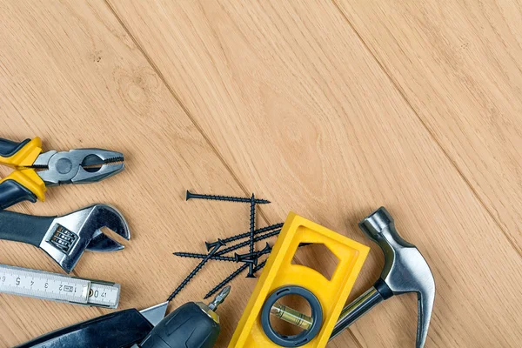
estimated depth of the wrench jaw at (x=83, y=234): 24 in
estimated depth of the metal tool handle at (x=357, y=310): 24 in
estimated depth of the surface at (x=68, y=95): 24 in
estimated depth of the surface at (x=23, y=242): 24 in
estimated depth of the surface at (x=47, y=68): 24 in
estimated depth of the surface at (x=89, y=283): 24 in
